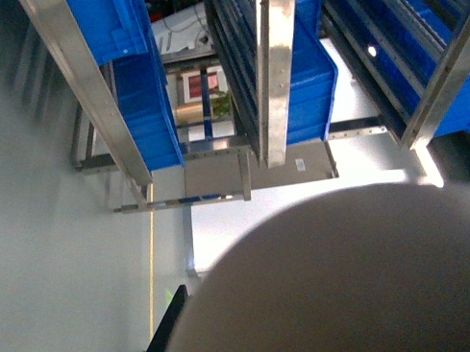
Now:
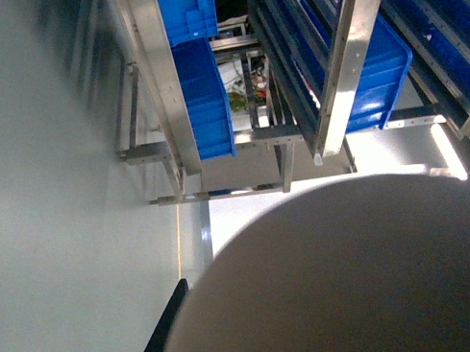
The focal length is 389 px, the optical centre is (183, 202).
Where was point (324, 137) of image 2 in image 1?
[266, 148]
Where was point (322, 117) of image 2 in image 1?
[260, 129]
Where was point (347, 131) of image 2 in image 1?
[288, 143]
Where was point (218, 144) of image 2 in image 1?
[164, 155]
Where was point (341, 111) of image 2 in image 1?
[277, 124]
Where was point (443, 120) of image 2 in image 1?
[385, 131]
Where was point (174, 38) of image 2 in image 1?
[103, 56]
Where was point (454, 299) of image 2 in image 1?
on the gripper
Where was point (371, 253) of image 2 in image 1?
on the gripper
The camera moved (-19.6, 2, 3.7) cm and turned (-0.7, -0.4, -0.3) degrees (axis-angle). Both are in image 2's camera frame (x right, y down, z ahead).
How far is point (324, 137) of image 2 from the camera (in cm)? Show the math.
Same point in image 1: (266, 148)
Lens distortion: small
Corrected for the turn = (266, 148) rotated by (0.7, 0.4, 0.3) degrees = (269, 144)
Parallax in x = 269 - 324 = -55 px
Pixels from centre = 269 - 183 = 86 px
Depth = (focal length * move right - pixels from centre * move ahead) / parallax = (389 * (-19.6) - 86 * 3.7) / (-55) = (-7624.4 - 318.2) / (-55) = -7942.6 / (-55) = 144.4 cm
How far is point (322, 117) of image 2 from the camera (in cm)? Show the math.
Same point in image 1: (260, 129)
Lens distortion: small
Corrected for the turn = (260, 129) rotated by (0.7, 0.4, 0.3) degrees = (263, 124)
Parallax in x = 263 - 322 = -59 px
Pixels from centre = 263 - 183 = 80 px
Depth = (focal length * move right - pixels from centre * move ahead) / parallax = (389 * (-19.6) - 80 * 3.7) / (-59) = (-7624.4 - 296) / (-59) = -7920.4 / (-59) = 134.2 cm
